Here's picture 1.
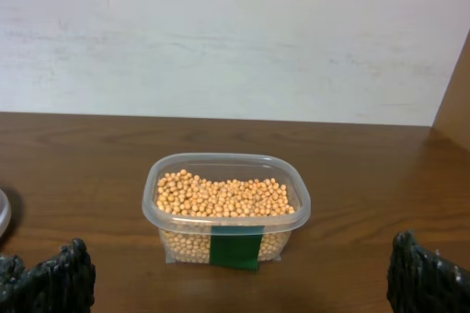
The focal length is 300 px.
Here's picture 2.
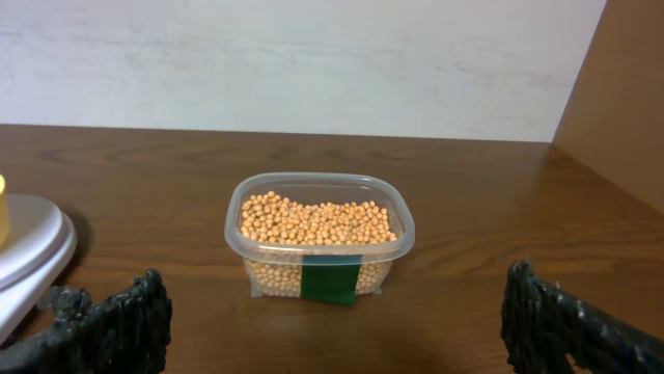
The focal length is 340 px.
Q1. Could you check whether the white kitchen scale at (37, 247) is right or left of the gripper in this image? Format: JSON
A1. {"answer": "left"}

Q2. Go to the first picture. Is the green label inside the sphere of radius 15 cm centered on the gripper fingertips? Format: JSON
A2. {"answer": false}

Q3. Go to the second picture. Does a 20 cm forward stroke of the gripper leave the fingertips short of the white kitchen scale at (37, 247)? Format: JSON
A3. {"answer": false}

